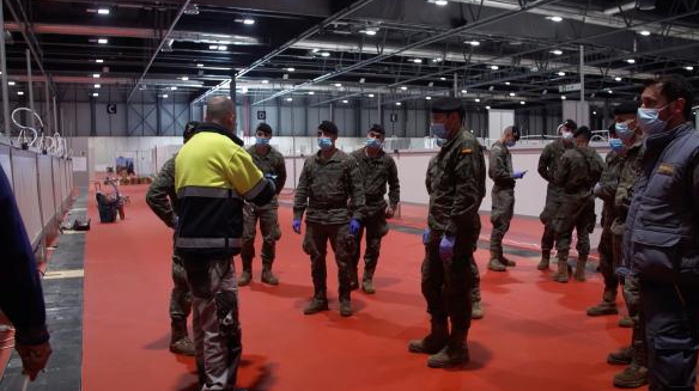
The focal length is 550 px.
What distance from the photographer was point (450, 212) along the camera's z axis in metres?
3.72

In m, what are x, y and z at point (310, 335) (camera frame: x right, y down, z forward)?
(-0.32, 1.14, 4.52)

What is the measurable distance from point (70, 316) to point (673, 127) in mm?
5024

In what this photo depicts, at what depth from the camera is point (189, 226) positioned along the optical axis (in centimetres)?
309

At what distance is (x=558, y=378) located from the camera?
3588 millimetres

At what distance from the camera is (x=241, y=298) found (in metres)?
5.75

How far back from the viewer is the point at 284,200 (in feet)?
64.7

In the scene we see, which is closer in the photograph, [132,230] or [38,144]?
[38,144]

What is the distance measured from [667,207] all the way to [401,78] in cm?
2307

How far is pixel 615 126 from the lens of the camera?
4285 millimetres

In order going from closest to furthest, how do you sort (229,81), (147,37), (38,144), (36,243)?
(36,243), (38,144), (147,37), (229,81)

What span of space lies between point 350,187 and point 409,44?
12190 millimetres

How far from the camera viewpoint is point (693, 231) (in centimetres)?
234

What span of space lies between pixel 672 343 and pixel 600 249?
9.31 feet

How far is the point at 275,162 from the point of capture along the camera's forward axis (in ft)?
20.6

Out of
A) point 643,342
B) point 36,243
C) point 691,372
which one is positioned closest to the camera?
point 691,372

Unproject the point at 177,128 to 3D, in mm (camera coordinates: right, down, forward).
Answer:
(-10715, -4183, 34583)

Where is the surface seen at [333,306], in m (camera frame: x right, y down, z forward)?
(-0.16, 1.08, 5.38)

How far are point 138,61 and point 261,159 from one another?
1555 centimetres

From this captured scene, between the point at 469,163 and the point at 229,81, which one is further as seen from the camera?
the point at 229,81

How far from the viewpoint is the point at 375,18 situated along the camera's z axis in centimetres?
1351

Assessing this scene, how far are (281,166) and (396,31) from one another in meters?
12.7

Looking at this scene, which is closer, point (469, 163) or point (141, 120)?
point (469, 163)
